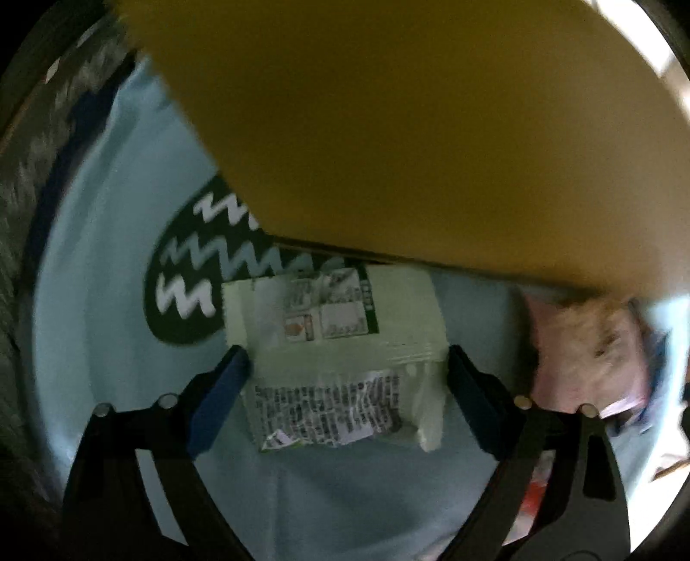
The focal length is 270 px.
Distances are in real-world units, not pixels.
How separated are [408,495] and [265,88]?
16.9 centimetres

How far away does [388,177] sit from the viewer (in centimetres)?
6.1

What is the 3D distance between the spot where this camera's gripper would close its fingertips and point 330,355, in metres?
0.030

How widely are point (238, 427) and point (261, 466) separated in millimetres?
24

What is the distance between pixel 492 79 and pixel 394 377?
0.100 metres

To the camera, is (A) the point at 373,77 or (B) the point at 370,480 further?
(B) the point at 370,480

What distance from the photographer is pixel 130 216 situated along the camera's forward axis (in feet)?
0.449

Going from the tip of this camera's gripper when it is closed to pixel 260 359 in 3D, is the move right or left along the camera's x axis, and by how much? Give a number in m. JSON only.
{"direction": "left", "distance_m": 0.035}

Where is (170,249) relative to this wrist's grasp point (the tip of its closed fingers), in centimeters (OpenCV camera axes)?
(-10.1, -5.0, 0.1)

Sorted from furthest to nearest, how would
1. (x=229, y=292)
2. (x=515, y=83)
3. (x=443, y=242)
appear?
(x=229, y=292) → (x=443, y=242) → (x=515, y=83)

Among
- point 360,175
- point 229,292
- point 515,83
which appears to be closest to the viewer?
point 515,83

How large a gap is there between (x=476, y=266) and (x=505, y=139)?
0.269ft

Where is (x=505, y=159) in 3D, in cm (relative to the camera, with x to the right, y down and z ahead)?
(3.3, -2.4, 4.3)

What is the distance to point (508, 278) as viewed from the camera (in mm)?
119

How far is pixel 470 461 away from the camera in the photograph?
105 mm

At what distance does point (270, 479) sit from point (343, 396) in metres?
0.071

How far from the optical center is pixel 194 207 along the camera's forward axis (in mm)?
136

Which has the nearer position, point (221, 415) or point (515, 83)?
point (515, 83)

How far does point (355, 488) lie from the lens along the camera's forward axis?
0.340 feet

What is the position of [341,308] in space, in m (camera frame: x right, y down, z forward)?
(-0.001, 0.014, 0.107)

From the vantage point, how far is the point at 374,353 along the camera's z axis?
0.101 metres

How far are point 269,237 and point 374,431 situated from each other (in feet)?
0.339

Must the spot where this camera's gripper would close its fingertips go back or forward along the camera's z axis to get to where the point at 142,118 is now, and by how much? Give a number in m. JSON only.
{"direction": "forward", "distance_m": 0.024}

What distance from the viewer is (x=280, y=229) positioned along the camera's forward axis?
0.110 metres

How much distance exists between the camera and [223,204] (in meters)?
0.135

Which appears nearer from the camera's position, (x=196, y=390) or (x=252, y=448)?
(x=196, y=390)

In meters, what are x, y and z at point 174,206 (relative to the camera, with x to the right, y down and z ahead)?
(-0.106, -0.043, 0.137)
